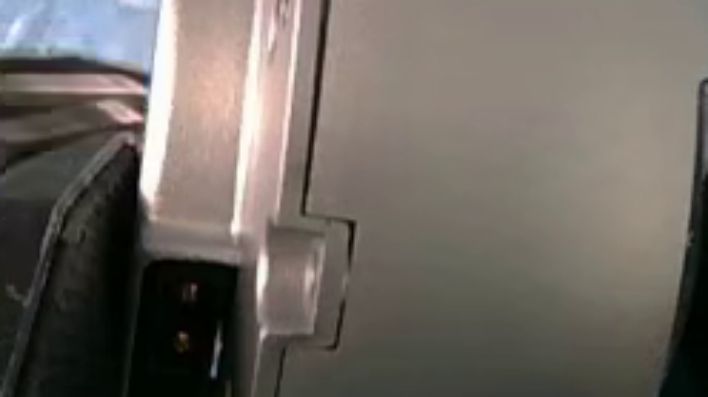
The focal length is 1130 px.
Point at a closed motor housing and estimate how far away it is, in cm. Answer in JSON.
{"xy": [466, 201], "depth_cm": 7.5}
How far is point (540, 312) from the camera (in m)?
0.07
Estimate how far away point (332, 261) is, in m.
0.07
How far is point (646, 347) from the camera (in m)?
0.08
